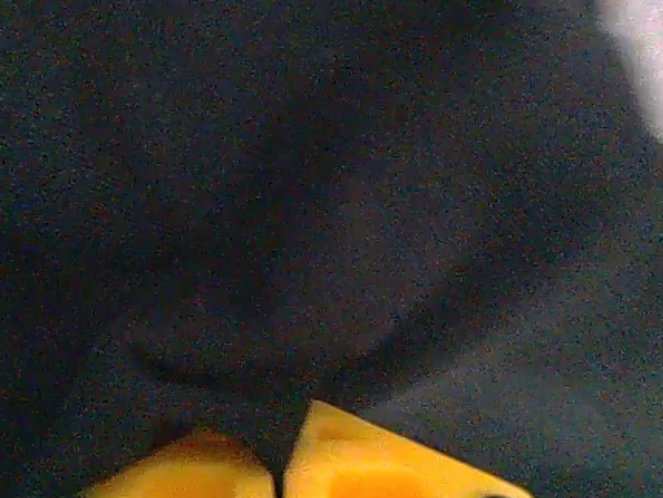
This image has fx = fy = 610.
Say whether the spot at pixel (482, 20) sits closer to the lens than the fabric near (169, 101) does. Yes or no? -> No.
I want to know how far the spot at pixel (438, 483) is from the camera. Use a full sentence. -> From the viewpoint of this photo, the spot at pixel (438, 483) is 7.0 centimeters away.
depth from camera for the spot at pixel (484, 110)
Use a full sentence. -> From the look of it, the spot at pixel (484, 110) is 19.8 centimeters from the camera.
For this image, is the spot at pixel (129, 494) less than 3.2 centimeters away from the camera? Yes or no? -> No.
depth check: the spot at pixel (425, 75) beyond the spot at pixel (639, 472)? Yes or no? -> No.
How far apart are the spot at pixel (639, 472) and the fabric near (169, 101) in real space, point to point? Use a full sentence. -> Measured in 3D, the distance from the spot at pixel (639, 472) to the fabric near (169, 101) is 21.1 centimeters.
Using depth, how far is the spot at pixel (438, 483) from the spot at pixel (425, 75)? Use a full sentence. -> The straight-line distance between the spot at pixel (438, 483) and the spot at pixel (425, 75) is 14.9 centimeters.
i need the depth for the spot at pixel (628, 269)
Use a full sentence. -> Measured from the camera, the spot at pixel (628, 269) is 22.2 centimeters away.
